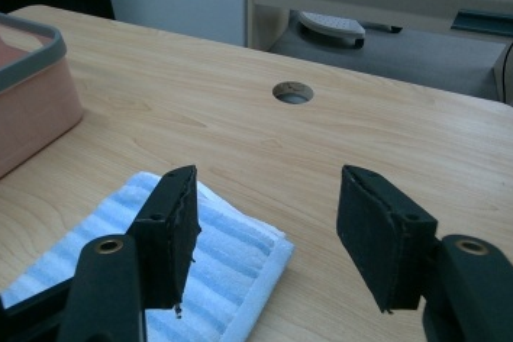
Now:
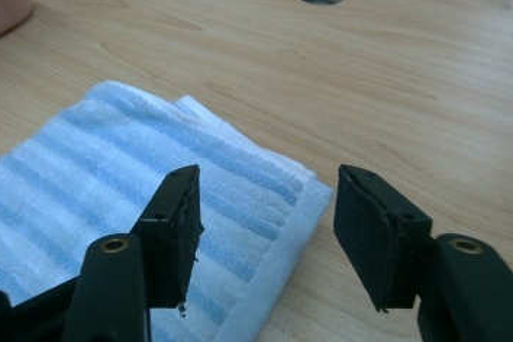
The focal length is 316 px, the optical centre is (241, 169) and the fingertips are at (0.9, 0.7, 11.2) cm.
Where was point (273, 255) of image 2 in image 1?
[255, 288]
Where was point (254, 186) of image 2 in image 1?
[243, 243]
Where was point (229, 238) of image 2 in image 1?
[227, 278]
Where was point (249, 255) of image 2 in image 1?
[240, 289]
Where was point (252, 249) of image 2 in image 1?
[242, 285]
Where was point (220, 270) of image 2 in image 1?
[222, 300]
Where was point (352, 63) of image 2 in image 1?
[316, 149]
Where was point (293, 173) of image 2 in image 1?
[268, 234]
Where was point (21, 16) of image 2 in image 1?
[75, 120]
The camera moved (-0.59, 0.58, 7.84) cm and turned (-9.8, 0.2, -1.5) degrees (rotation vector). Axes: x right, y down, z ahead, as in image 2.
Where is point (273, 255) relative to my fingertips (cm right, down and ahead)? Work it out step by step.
In image 1: (255, 288)
Lens distortion: small
With the camera's turn undone = (255, 288) rotated by (9.8, -0.2, 1.5) degrees = (251, 230)
Disparity in y = 230 - 255 = -25 px
Pixels from centre = 230 - 169 = 61 px
Depth = (focal length * move down - pixels from centre * move ahead) / disparity = (316 * 0.58 - 61 * 7.84) / (-25) = (183.28 - 478.24) / (-25) = -294.96 / (-25) = 11.8 cm
Right of the camera = (x - centre x) * depth / focal length = (273 - 241) * 11.8 / 316 = 1.2 cm
Down from the camera = (y - centre y) * depth / focal length = (255 - 169) * 11.8 / 316 = 3.2 cm
Offset = (right, down, depth) - fingertips = (1.2, 3.2, 11.8) - (0.9, 0.7, 11.2) = (0.3, 2.5, 0.6) cm
Between the fingers? no
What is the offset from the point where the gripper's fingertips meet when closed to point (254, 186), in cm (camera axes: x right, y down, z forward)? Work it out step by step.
In image 1: (243, 243)
Lens distortion: small
With the camera's turn undone = (243, 243) rotated by (9.8, -0.2, 1.5) degrees = (241, 188)
Disparity in x = 241 - 254 = -13 px
Pixels from centre = 241 - 241 = 0 px
Depth = (focal length * move right - pixels from centre * move ahead) / disparity = (316 * (-0.59) - 0 * 7.84) / (-13) = (-186.44 - 0) / (-13) = -186.44 / (-13) = 14.3 cm
Right of the camera = (x - centre x) * depth / focal length = (254 - 241) * 14.3 / 316 = 0.6 cm
Down from the camera = (y - centre y) * depth / focal length = (186 - 169) * 14.3 / 316 = 0.8 cm
Offset = (right, down, depth) - fingertips = (0.6, 0.8, 14.3) - (0.9, 0.7, 11.2) = (-0.3, 0.1, 3.1) cm
Between the fingers? no
